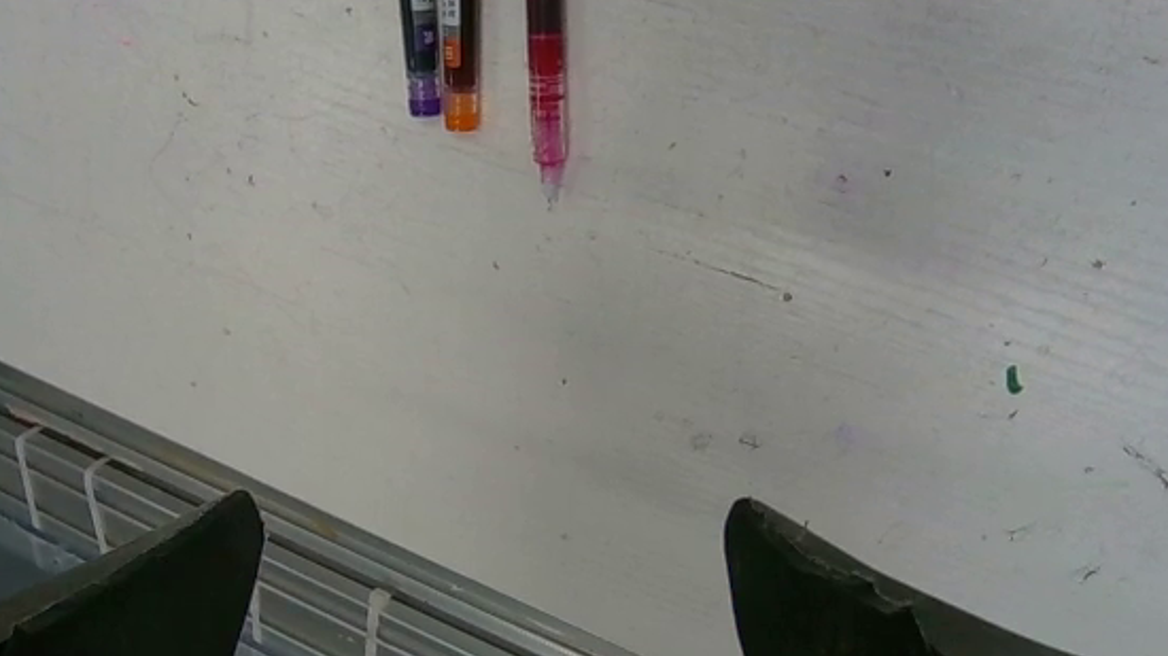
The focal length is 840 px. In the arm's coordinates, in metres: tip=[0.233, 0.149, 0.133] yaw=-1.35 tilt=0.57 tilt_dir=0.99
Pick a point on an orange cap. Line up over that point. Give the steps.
Orange cap: pixel (461, 102)
Where the gripper would land: (672, 305)
Error right in the picture ≈ -0.064 m
Error up in the picture ≈ 0.054 m
Picture right, in the arm's axes = (cos(yaw), sin(yaw)) = (cos(-1.35), sin(-1.35)) = (0.219, -0.976)
Picture up, in the arm's axes = (-sin(yaw), cos(yaw)) = (0.976, 0.219)
Move = error right × picture right + error up × picture up = -0.064 × (0.219, -0.976) + 0.054 × (0.976, 0.219) = (0.039, 0.074) m
New position = tip + move = (0.233, 0.149) + (0.039, 0.074) = (0.272, 0.223) m
Length of the move = √(0.039² + 0.074²) = 0.084 m
Lined up before moving (within 0.02 m)? 0.084 ≥ 0.02, so no
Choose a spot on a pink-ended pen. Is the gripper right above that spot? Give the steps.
Pink-ended pen: pixel (546, 7)
Where the gripper would land: (672, 305)
Error right in the picture ≈ -0.038 m
Error up in the picture ≈ 0.079 m
Picture right, in the arm's axes = (cos(yaw), sin(yaw)) = (cos(-1.35), sin(-1.35)) = (0.219, -0.976)
Picture up, in the arm's axes = (-sin(yaw), cos(yaw)) = (0.976, 0.219)
Move = error right × picture right + error up × picture up = -0.038 × (0.219, -0.976) + 0.079 × (0.976, 0.219) = (0.069, 0.054) m
New position = tip + move = (0.233, 0.149) + (0.069, 0.054) = (0.302, 0.203) m
Length of the move = √(0.069² + 0.054²) = 0.088 m
Lined up (within 0.02 m)? 0.088 ≥ 0.02, so no
